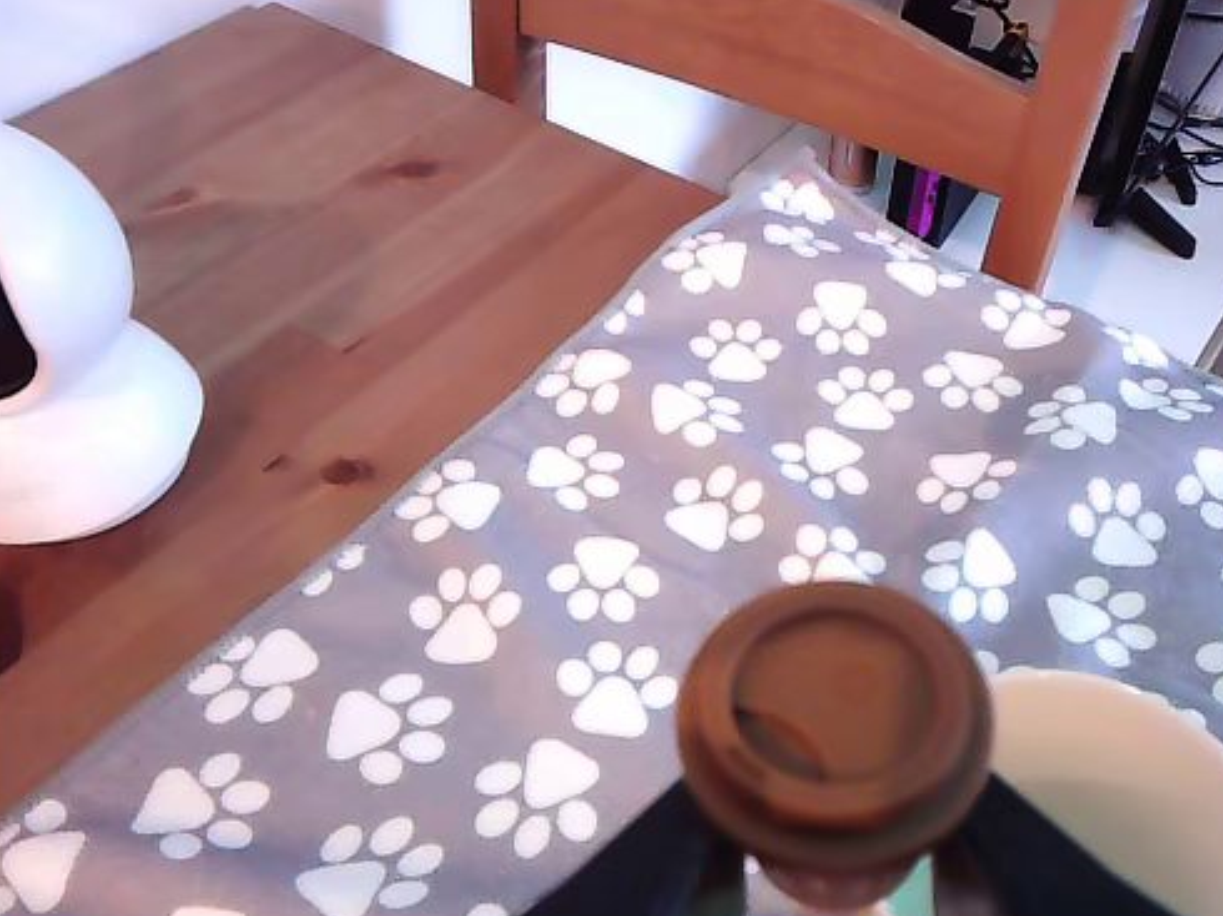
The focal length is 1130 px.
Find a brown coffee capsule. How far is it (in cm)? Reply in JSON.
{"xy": [837, 727], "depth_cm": 9.7}
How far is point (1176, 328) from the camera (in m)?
0.960
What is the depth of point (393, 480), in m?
0.366
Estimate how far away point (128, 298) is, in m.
0.324
